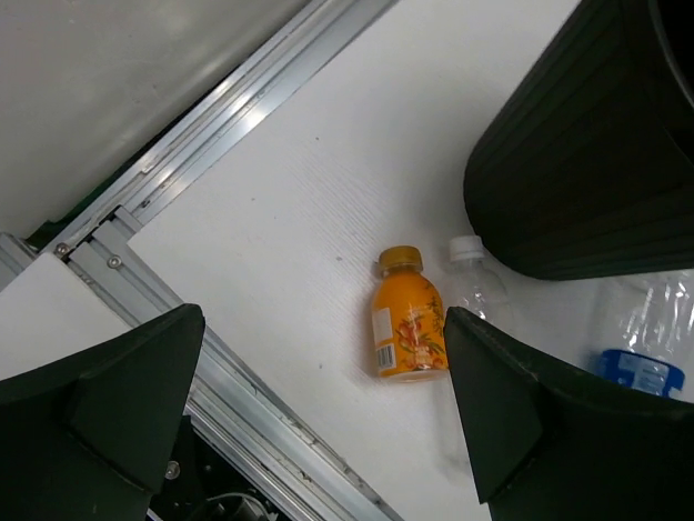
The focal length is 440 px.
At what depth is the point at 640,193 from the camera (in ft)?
0.765

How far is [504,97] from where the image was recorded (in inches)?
18.73

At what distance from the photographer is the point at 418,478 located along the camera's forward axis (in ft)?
1.310

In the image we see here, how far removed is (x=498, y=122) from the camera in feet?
1.211

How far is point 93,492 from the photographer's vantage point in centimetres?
8.3

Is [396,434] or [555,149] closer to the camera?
[555,149]

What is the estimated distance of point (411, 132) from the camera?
1.497 ft

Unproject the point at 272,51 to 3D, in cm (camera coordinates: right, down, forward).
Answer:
(-8.0, -22.3, 46.5)

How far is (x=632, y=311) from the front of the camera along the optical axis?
452 millimetres

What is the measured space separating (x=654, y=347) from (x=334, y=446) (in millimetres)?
340

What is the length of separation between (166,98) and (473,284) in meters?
0.357

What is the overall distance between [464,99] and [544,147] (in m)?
0.203

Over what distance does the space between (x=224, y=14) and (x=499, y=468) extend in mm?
448

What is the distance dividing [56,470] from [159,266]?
0.360 meters

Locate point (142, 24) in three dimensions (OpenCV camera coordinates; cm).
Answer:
(-16.4, -18.9, 34.6)

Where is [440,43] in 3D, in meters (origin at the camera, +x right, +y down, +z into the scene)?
(0.102, -0.236, 0.478)

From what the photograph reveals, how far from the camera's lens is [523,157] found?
0.322 meters

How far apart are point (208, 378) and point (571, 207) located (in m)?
0.330

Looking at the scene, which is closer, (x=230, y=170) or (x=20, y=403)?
(x=20, y=403)

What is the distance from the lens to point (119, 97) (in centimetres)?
38.5

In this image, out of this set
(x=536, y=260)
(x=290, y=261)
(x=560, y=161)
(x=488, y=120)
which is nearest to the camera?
(x=560, y=161)

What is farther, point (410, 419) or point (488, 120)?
point (488, 120)

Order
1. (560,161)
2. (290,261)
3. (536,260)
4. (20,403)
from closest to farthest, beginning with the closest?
(20,403), (560,161), (536,260), (290,261)
